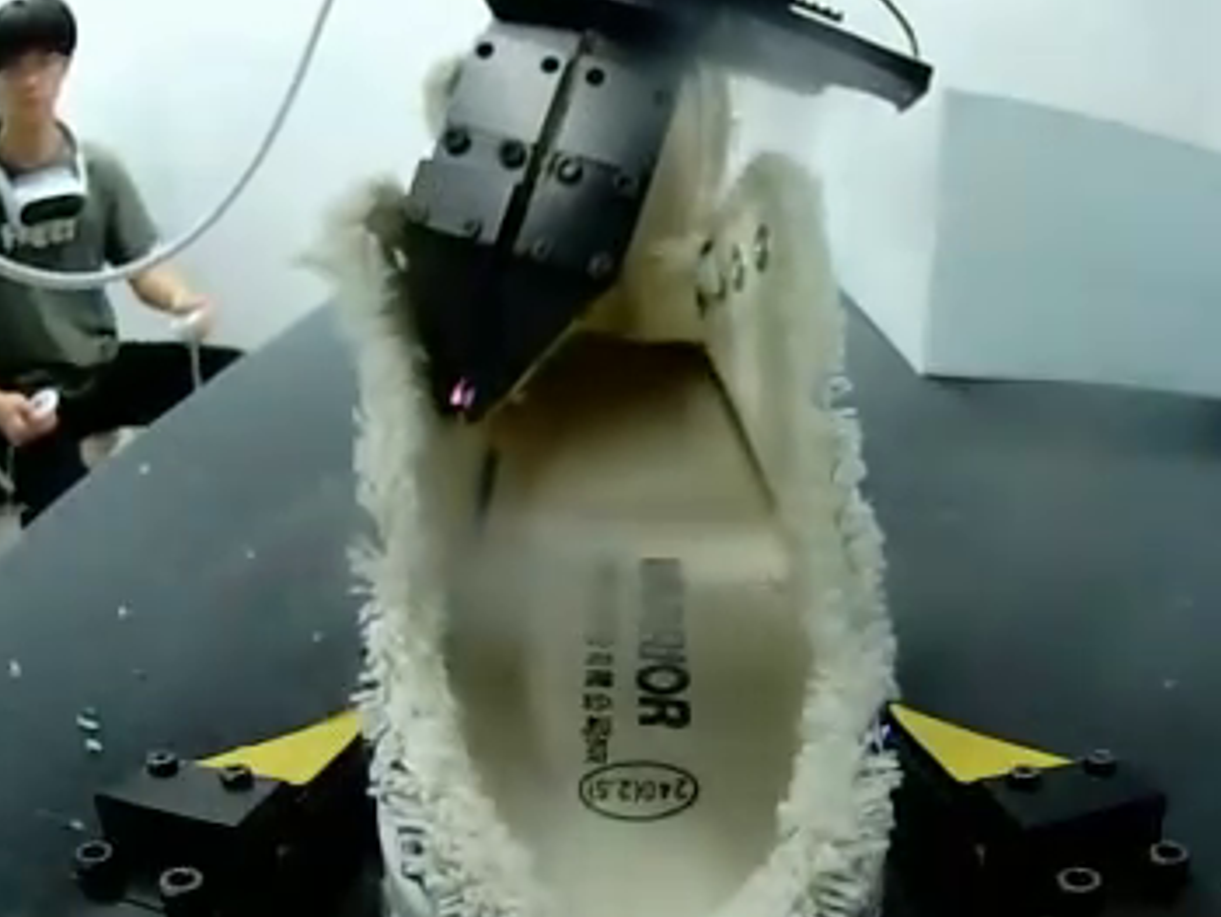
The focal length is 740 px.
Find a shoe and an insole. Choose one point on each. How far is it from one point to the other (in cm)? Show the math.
Shoe: pixel (622, 699), depth ≈ 11.5 cm
Insole: pixel (699, 639), depth ≈ 12.7 cm
Difference in the image plane ≈ 1.5 cm
Depth difference = 12.7 - 11.5 = 1.2 cm
Total distance = √(difference in the image plane² + depth difference²) = √(1.5² + 1.2²) = 1.9 cm
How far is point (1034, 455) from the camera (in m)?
0.259
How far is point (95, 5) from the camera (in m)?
1.136
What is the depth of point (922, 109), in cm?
31.5
